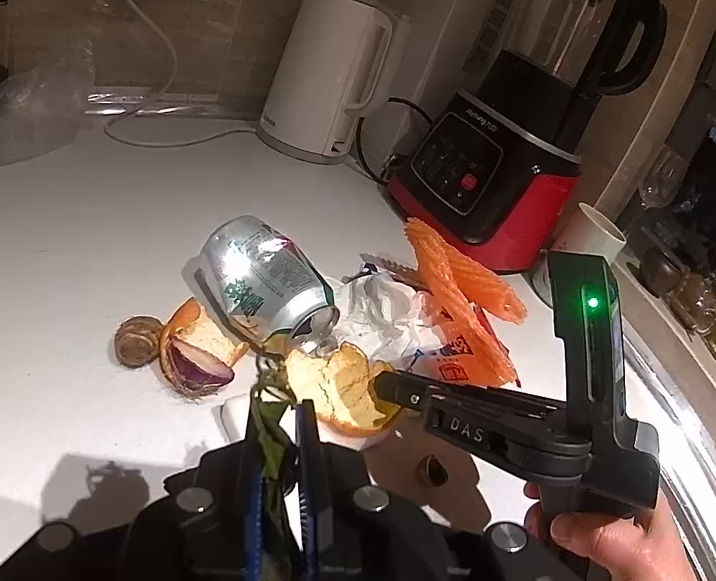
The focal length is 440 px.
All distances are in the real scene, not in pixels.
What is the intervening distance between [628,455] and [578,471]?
0.92 inches

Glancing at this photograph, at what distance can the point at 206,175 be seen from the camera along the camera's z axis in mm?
488

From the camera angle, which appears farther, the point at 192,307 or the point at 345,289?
the point at 345,289

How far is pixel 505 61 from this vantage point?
1.584 feet

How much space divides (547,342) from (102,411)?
484 mm

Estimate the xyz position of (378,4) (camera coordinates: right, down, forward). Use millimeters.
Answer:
(44, -376, 497)

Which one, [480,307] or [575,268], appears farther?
[480,307]

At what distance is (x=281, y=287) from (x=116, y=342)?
0.119 meters

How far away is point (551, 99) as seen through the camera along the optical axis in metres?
0.460

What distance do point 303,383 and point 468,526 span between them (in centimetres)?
16.0

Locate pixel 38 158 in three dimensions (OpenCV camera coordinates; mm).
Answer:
(-361, -161, 397)

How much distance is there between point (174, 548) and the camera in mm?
58

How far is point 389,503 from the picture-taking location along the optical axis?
0.255ft

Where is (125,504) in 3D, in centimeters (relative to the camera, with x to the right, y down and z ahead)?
(-12.5, 11.9, 19.8)

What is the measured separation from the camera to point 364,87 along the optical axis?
562 mm

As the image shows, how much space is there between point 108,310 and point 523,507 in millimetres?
362

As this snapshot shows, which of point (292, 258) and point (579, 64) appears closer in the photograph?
point (292, 258)

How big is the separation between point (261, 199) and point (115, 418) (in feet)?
1.050

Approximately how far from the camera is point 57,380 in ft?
0.762

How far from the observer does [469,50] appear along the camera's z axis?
0.584m

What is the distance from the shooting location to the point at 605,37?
1.297 feet

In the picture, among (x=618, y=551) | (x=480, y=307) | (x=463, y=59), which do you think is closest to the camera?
(x=618, y=551)

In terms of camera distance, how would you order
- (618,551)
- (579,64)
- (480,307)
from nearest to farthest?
(618,551)
(480,307)
(579,64)
